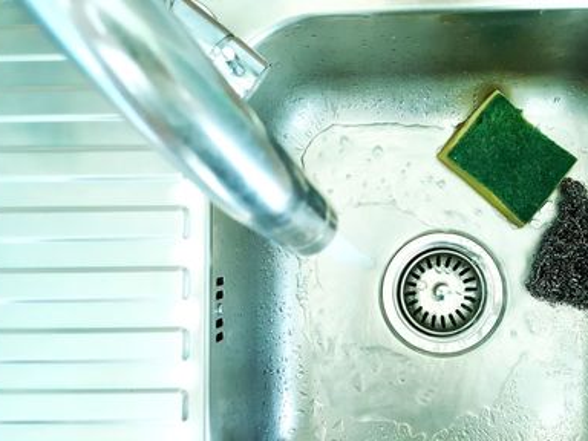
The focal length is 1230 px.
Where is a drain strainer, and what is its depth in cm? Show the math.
Pixel: (443, 293)
Edges: (394, 256), (490, 333)
Size in the image = √((490 − 394)² + (333 − 256)²) = 123 px
Actual size ≈ 11.3 cm
Depth = focal length × actual size ÷ size in the image = 1230 × 11.3 ÷ 123 = 113.0 cm
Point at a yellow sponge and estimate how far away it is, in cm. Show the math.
Pixel: (506, 160)
Edges: (464, 123), (548, 196)
Size in the image = √((548 − 464)² + (196 − 123)²) = 111 px
Actual size ≈ 10.1 cm
Depth = focal length × actual size ÷ size in the image = 1230 × 10.1 ÷ 111 = 111.9 cm
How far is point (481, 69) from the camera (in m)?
1.101
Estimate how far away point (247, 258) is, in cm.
106.6
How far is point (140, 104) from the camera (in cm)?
72.8
